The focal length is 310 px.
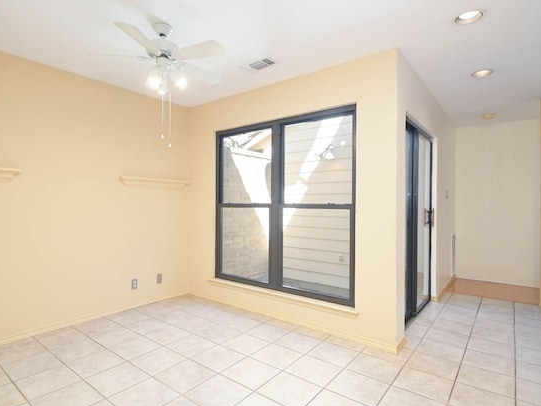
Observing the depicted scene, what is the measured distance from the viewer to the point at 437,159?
171 inches

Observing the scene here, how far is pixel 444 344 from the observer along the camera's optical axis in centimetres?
301

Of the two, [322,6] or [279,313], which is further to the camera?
[279,313]

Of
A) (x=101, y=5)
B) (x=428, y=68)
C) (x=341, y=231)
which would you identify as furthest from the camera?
(x=341, y=231)

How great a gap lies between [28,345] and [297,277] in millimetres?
2966

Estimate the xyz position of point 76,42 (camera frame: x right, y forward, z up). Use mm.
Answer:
(-1650, 2539, 1362)

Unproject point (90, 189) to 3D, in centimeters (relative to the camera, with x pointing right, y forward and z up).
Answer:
(-198, 331, 15)

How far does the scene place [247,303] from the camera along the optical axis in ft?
12.5

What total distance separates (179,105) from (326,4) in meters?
2.76

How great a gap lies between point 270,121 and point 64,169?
89.4 inches

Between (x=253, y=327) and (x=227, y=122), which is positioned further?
(x=227, y=122)

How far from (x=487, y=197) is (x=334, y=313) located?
12.6ft

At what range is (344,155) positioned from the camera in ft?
12.5

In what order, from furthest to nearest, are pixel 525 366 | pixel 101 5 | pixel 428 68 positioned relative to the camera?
pixel 428 68
pixel 525 366
pixel 101 5

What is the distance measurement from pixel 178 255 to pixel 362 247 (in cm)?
253

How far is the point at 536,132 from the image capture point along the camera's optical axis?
5004mm

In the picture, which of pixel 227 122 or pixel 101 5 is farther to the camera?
pixel 227 122

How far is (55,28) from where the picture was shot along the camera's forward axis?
7.64ft

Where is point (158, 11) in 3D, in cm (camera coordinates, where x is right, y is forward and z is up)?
(-79, 214, 135)

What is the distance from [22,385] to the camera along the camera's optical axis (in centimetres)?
209

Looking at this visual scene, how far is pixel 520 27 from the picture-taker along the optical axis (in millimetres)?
2447

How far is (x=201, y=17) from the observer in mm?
2234

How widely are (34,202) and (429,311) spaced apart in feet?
14.8
